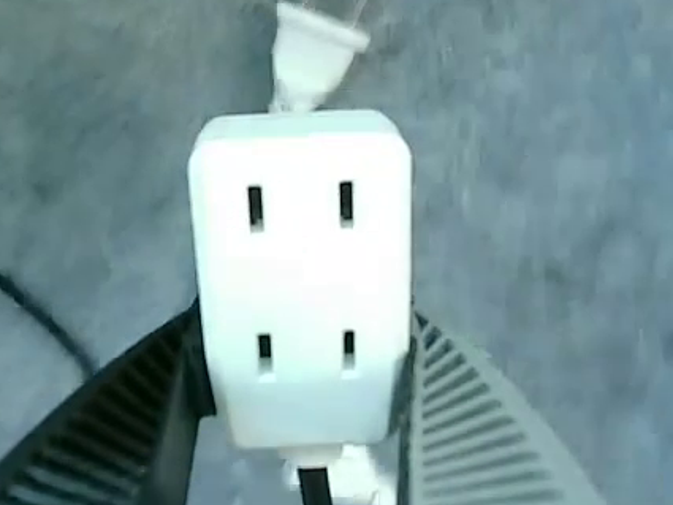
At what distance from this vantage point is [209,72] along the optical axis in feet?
0.563

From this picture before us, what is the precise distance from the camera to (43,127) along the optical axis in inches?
6.98

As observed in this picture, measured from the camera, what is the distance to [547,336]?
190 millimetres

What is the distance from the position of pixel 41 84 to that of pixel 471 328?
12.6cm

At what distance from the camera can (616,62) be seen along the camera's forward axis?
16.9 centimetres

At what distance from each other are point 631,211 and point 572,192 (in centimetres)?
1.5

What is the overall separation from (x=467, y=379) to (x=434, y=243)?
7.8 cm

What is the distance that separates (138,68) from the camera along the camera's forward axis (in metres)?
0.172

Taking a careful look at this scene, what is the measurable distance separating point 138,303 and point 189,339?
7.9 cm

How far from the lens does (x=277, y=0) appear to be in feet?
0.545

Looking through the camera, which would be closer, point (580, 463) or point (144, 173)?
point (144, 173)

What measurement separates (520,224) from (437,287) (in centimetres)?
2.6

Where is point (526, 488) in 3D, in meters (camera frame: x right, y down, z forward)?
(0.022, 0.028, 0.088)

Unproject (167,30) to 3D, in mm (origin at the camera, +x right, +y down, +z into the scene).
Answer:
(-41, -54, 169)

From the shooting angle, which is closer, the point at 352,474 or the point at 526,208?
the point at 526,208

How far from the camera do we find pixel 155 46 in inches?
6.70

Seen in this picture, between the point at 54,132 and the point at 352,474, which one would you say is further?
the point at 352,474

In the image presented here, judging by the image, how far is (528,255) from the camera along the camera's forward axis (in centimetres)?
18.4

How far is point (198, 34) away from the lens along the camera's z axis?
0.169 meters

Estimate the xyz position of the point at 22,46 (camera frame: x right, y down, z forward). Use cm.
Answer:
(-7.8, -5.1, 17.1)

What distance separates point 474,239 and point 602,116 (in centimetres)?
4.1
